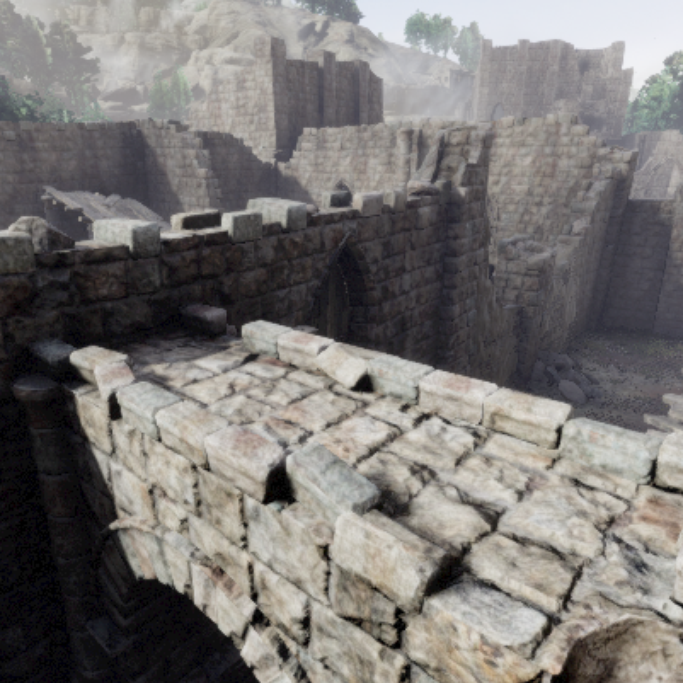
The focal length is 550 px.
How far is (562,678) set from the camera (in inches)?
86.8

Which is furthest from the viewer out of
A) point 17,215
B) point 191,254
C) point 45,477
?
point 17,215

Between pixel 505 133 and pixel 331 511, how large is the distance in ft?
86.2

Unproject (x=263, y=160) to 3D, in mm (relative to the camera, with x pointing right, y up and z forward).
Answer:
(-5033, 11307, 34683)

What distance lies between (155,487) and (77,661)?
138 inches

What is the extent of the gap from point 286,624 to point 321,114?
3814 centimetres

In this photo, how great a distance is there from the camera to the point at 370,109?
139ft

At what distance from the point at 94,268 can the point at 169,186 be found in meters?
22.5

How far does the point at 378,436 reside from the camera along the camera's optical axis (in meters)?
4.05

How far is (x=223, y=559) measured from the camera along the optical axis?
3730mm

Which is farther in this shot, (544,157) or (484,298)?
(544,157)

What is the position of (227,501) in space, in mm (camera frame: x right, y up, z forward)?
(-759, -1060, 3508)

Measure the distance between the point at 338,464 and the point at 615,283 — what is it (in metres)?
25.9

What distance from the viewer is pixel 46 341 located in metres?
5.21

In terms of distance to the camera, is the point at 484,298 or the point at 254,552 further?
the point at 484,298

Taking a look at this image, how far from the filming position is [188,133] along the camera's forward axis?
25031 mm

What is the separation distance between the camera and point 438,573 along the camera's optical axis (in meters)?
2.61

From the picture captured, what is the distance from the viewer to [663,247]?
24558 millimetres

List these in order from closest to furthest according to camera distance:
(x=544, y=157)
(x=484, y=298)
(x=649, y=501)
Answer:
(x=649, y=501) → (x=484, y=298) → (x=544, y=157)

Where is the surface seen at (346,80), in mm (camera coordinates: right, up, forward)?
(235, 18242, 39323)

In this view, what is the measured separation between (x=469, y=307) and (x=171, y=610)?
9595mm

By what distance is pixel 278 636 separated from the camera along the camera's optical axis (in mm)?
3491

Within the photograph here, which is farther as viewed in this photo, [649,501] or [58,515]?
[58,515]
